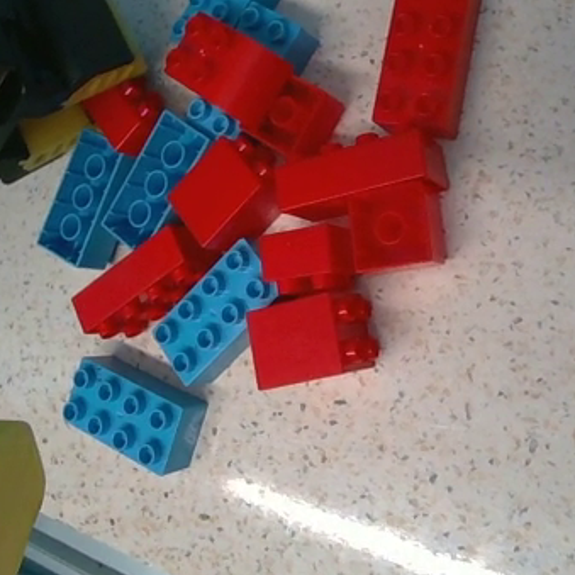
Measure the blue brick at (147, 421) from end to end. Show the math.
Real span ~ 6.4 cm
Opposite edges: (74, 384), (193, 444)
Span in pixels = sqrt((193 - 74)**2 + (444 - 384)**2) = 133 px
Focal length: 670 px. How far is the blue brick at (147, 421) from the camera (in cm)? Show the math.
Depth = focal length * real span / span in pixels = 670 * 6.4 / 133 = 32.2 cm
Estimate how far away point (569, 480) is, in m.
0.240
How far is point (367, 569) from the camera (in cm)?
26.4
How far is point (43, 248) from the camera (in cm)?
36.1
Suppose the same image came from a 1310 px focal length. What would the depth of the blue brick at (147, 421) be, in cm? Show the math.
Depth = focal length * real span / span in pixels = 1310 * 6.4 / 133 = 63.0 cm
